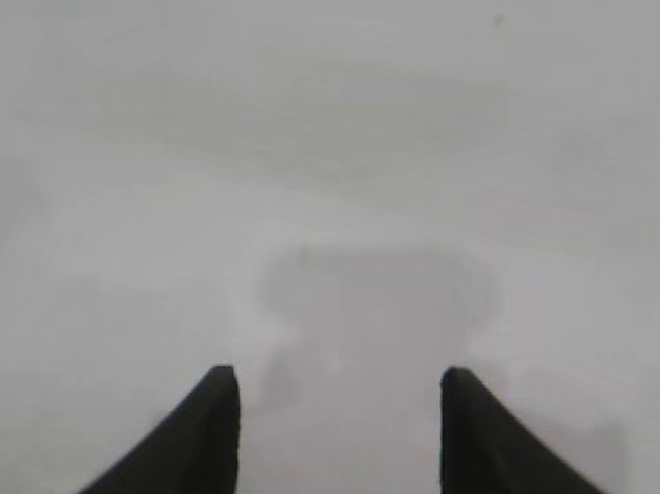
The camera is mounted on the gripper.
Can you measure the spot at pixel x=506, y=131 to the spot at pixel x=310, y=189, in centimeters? 7.7 cm
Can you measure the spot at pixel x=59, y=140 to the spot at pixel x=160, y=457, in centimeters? 20.6 cm
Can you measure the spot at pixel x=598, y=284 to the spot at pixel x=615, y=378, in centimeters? 3.2 cm
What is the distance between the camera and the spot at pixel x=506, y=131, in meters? 0.257 m
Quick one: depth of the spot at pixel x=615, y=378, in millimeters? 223 mm
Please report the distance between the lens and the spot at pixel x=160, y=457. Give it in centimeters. 8.9 cm
